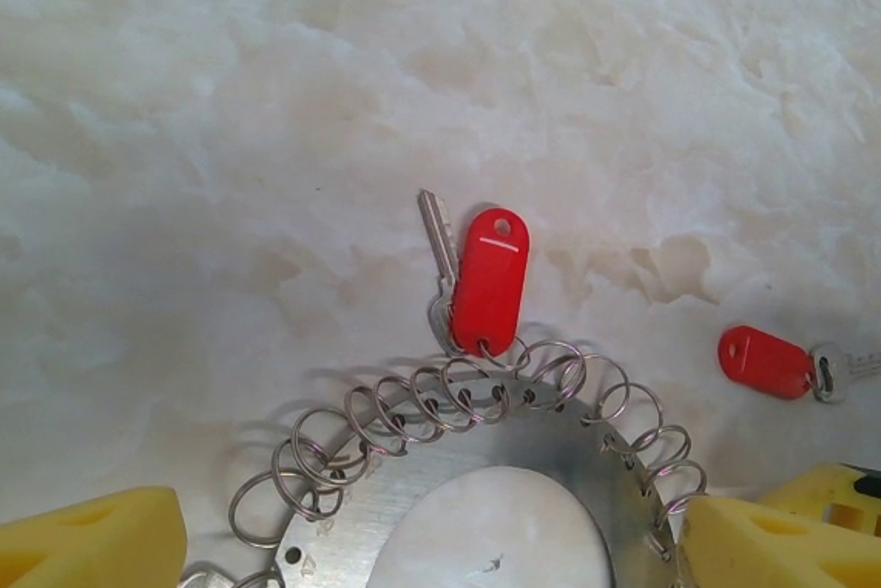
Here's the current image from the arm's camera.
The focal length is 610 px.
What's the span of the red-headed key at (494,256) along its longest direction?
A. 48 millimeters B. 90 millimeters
A.
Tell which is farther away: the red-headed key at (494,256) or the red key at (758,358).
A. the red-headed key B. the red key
B.
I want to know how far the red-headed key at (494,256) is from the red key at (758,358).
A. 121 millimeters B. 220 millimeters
A.
